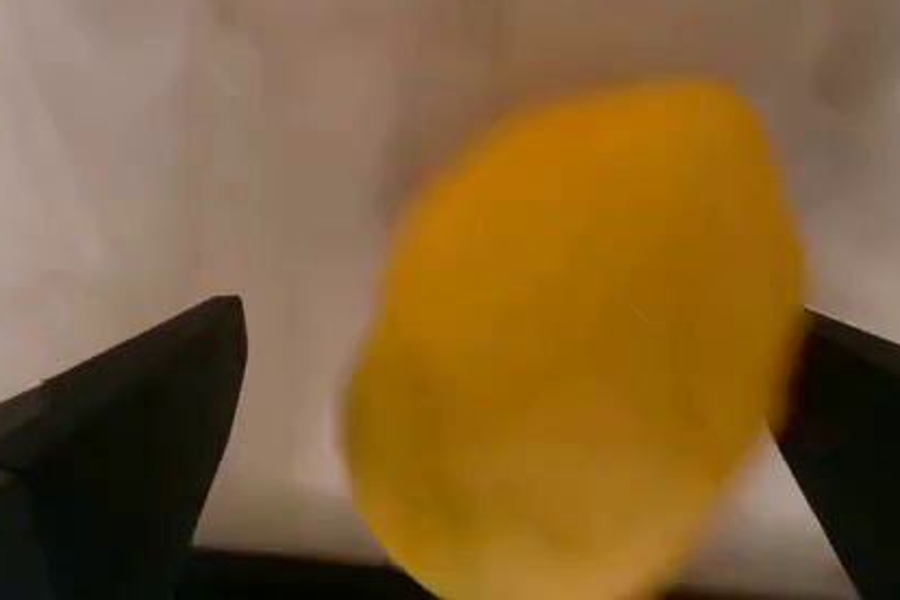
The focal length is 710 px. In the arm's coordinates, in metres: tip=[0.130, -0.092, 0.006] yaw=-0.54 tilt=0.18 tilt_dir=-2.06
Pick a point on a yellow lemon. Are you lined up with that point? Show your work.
Yellow lemon: at (572, 340)
Spot straight below the gripper: (492, 338)
Error right in the image ≈ 0.006 m
Error up in the image ≈ 0.020 m
Image right, in the arm's axes = (cos(yaw), sin(yaw)) = (cos(-0.54), sin(-0.54)) = (0.858, -0.514)
Image up, in the arm's axes = (-sin(yaw), cos(yaw)) = (0.514, 0.858)
Move = error right · image right + error up · image up = 0.006 · (0.858, -0.514) + 0.020 · (0.514, 0.858) = (0.015, 0.014) m
Target = tip + move = (0.130, -0.092) + (0.015, 0.014) = (0.145, -0.078) m
Distance to move = √(0.015² + 0.014²) = 0.021 m
Lined up (within 0.02 m)? 0.021 ≥ 0.02, so no
